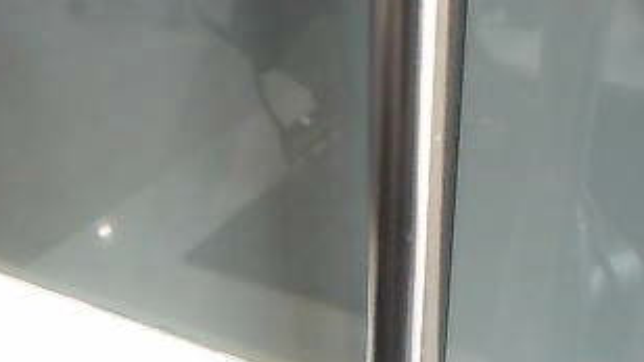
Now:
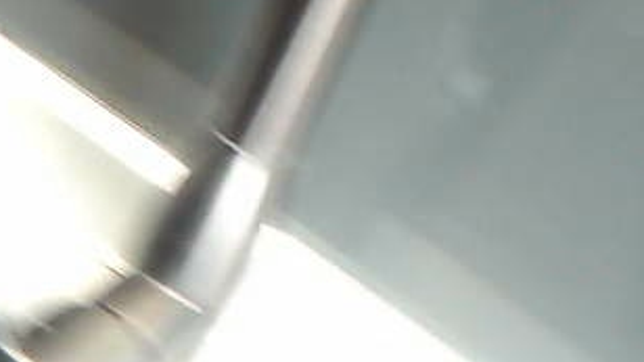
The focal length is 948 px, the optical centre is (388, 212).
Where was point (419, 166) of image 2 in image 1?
[583, 346]
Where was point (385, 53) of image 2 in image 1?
[516, 252]
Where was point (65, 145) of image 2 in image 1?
out of view
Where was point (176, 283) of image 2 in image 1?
out of view
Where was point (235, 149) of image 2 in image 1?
out of view
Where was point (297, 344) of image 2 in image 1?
out of view
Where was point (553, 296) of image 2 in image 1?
out of view
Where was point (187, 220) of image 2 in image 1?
out of view
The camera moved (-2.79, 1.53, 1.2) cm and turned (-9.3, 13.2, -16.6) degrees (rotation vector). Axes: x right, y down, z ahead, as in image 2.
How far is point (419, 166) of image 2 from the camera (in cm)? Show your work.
Same point in image 1: (583, 346)
Lens distortion: small
Corrected for the turn = (583, 346) rotated by (9.3, -13.2, 16.6) degrees = (340, 209)
Parallax in x = 340 − 419 = -79 px
Pixels from centre = 340 − 388 = -48 px
Depth = (focal length × move right − pixels from centre × move ahead) / parallax = (948 × (-2.79) − (-48) × 1.2) / (-79) = (-2644.92 − (-57.6)) / (-79) = -2587.32 / (-79) = 32.8 cm
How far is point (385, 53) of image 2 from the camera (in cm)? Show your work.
Same point in image 1: (516, 252)
Lens distortion: small
Corrected for the turn = (516, 252) rotated by (9.3, -13.2, 16.6) degrees = (305, 103)
Parallax in x = 305 − 385 = -80 px
Pixels from centre = 305 − 388 = -83 px
Depth = (focal length × move right − pixels from centre × move ahead) / parallax = (948 × (-2.79) − (-83) × 1.2) / (-80) = (-2644.92 − (-99.6)) / (-80) = -2545.32 / (-80) = 31.8 cm
